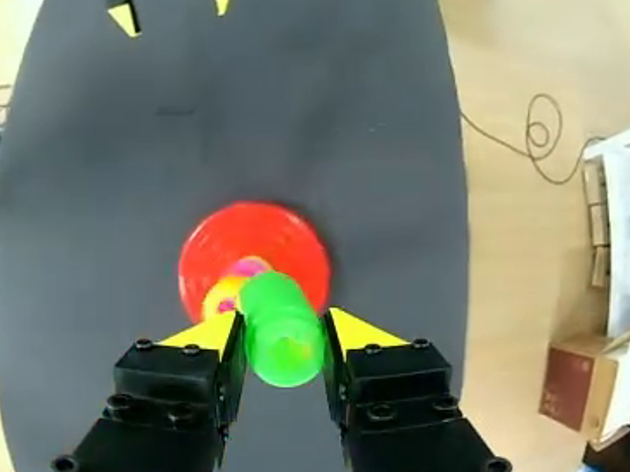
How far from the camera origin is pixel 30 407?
39.9cm

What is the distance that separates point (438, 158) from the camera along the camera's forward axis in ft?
1.46

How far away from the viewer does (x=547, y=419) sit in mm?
1219

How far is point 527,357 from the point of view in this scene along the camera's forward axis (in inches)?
48.13

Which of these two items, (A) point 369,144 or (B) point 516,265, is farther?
(B) point 516,265

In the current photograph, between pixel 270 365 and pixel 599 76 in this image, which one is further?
pixel 599 76

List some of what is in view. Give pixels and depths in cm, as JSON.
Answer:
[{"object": "green cylinder", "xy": [279, 329], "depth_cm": 11.2}]

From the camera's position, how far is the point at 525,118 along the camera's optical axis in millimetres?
1255

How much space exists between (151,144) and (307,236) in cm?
22.9

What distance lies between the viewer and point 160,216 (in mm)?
420

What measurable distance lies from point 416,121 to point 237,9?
294 millimetres

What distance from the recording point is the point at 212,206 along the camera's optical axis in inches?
16.71

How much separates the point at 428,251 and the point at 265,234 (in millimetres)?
198

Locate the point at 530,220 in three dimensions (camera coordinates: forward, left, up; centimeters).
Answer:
(124.0, -83.0, 3.3)

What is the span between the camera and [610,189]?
113.2cm

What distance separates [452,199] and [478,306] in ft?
3.06

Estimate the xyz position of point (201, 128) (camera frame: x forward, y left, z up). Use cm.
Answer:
(42.6, 14.1, 13.1)

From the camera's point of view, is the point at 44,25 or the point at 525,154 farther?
the point at 525,154
